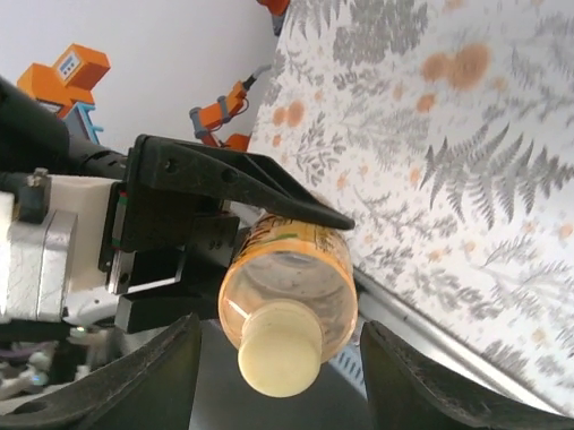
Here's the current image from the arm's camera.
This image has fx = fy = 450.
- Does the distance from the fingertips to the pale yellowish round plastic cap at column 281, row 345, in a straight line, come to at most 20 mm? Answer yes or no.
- Yes.
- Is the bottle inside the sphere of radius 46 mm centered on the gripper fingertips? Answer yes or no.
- Yes.
